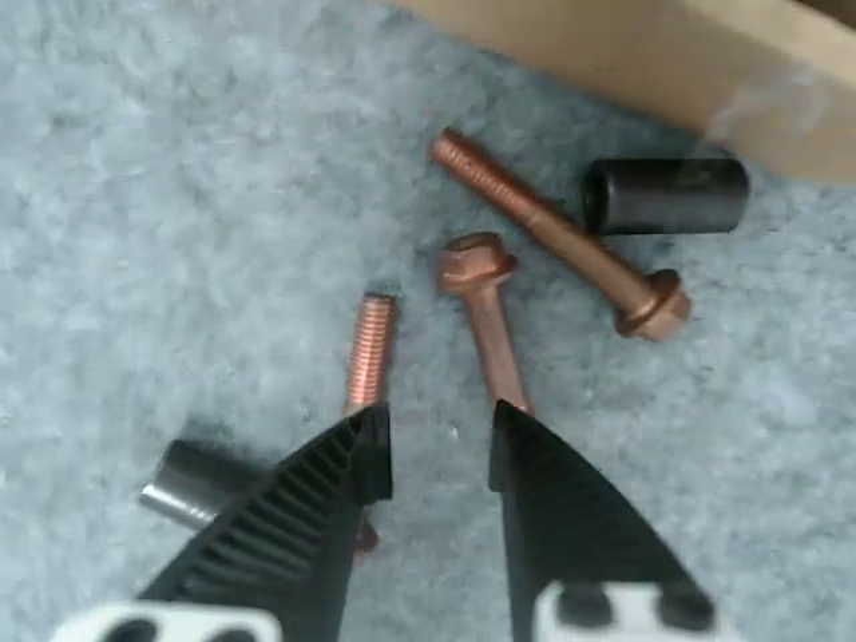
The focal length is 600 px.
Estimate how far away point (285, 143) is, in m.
0.145
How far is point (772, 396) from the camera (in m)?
0.174
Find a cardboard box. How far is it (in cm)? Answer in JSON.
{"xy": [756, 74], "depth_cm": 9.8}
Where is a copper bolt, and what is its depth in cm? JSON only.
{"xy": [476, 264], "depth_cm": 14.0}
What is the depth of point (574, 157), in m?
0.152
